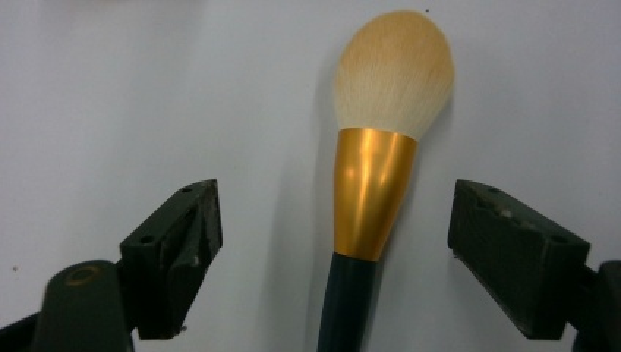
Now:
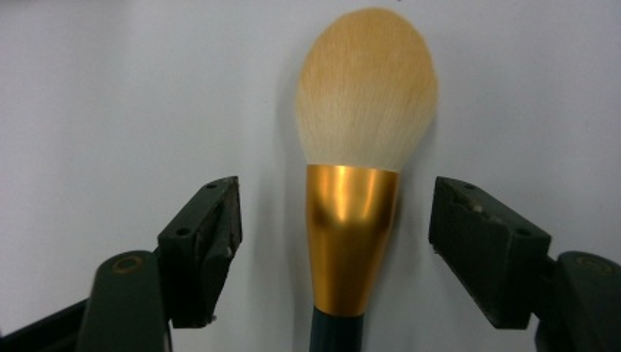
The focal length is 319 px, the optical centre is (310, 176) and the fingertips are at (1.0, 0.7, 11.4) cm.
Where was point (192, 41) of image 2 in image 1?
[250, 35]
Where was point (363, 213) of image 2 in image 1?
[384, 171]
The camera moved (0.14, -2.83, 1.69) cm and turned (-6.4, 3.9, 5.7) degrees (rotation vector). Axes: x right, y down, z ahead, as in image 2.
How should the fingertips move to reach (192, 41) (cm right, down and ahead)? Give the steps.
Same point in image 1: (250, 35)
Lens distortion: small
Corrected for the turn = (250, 35) rotated by (6.4, -3.9, -5.7) degrees = (206, -4)
Disparity in y = -4 - 41 = -45 px
Pixels from centre = -4 - 176 = -180 px
Depth = (focal length × move down - pixels from centre × move ahead) / disparity = (319 × (-2.83) - (-180) × 1.69) / (-45) = (-902.77 - (-304.2)) / (-45) = -598.57 / (-45) = 13.3 cm
Right of the camera = (x - centre x) × depth / focal length = (192 - 310) × 13.3 / 319 = -4.9 cm
Down from the camera = (y - centre y) × depth / focal length = (41 - 176) × 13.3 / 319 = -5.6 cm
From the fingertips = (right, down, depth) - fingertips = (-4.9, -5.6, 13.3) - (1.0, 0.7, 11.4) = (-5.9, -6.3, 1.9) cm
Is that point where the fingertips would close? no
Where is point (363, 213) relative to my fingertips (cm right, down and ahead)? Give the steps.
Same point in image 1: (384, 171)
Lens distortion: small
Corrected for the turn = (384, 171) rotated by (6.4, -3.9, -5.7) degrees = (359, 129)
Disparity in y = 129 - 213 = -84 px
Pixels from centre = 129 - 176 = -47 px
Depth = (focal length × move down - pixels from centre × move ahead) / disparity = (319 × (-2.83) - (-47) × 1.69) / (-84) = (-902.77 - (-79.43)) / (-84) = -823.34 / (-84) = 9.8 cm
Right of the camera = (x - centre x) × depth / focal length = (363 - 310) × 9.8 / 319 = 1.6 cm
Down from the camera = (y - centre y) × depth / focal length = (213 - 176) × 9.8 / 319 = 1.1 cm
From the fingertips = (right, down, depth) - fingertips = (1.6, 1.1, 9.8) - (1.0, 0.7, 11.4) = (0.6, 0.4, -1.6) cm
Is that point where the fingertips would close? yes
